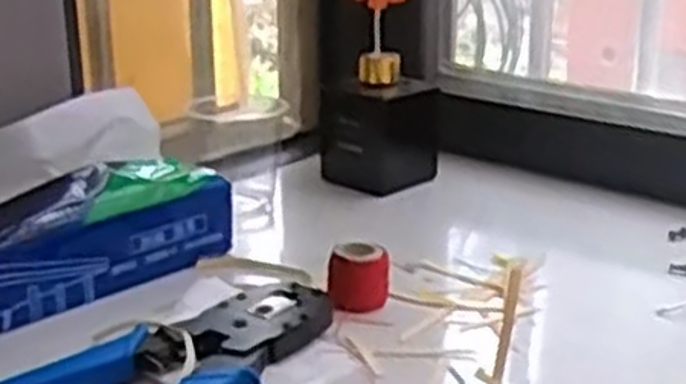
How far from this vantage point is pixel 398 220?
762 millimetres

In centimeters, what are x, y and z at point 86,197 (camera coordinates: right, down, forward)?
(-15.0, 0.3, 60.4)

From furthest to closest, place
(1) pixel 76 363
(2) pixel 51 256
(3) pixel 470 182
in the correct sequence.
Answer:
(3) pixel 470 182, (2) pixel 51 256, (1) pixel 76 363

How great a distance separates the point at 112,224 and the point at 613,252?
0.320 meters

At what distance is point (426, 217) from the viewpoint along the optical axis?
75.9 cm

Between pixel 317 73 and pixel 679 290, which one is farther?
pixel 317 73

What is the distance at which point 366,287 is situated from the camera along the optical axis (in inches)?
23.32

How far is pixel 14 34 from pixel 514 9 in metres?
0.506

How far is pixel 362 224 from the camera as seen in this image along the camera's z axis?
75.2cm

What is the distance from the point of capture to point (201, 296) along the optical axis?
1.902ft

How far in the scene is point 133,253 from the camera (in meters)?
0.623

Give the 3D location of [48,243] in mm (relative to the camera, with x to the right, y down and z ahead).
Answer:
(-167, 29, 583)

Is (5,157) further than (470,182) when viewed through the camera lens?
No

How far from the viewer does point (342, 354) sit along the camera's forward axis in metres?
0.541

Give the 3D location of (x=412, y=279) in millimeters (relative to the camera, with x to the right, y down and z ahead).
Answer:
(43, 55, 649)

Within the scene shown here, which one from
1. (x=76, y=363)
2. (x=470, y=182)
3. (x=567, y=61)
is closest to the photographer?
(x=76, y=363)

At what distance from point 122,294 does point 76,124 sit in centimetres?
10.6

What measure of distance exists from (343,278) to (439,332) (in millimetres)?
65

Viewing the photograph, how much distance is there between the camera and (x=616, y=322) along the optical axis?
0.589 metres

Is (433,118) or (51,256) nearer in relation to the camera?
(51,256)

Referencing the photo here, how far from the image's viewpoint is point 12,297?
0.568 metres

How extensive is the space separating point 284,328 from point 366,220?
23.5 centimetres

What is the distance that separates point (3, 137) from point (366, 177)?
30.0cm
